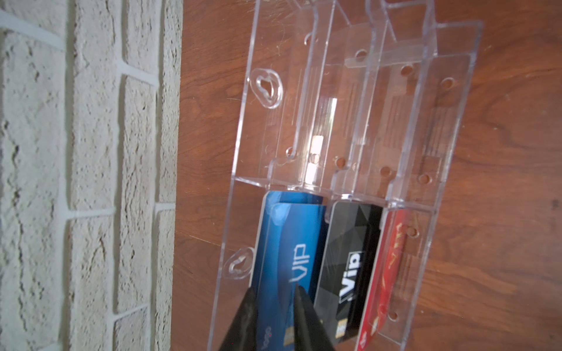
Q: does the gripper need to shift right to line up with the red VIP card at (392, 258)
A: Yep.
Q: Where do I need to move, side to side and up and down, to be pointing at the black VIP card at (353, 258)?
A: 4.4 cm right, 0.1 cm up.
Q: Along the direction of approach, how far does the black VIP card at (353, 258) lie ahead of the tips?
A: 1.9 cm.
Q: After a 7 cm push forward along its pointing axis, is the end effector still shy of the red VIP card at (392, 258)?
A: Nope.
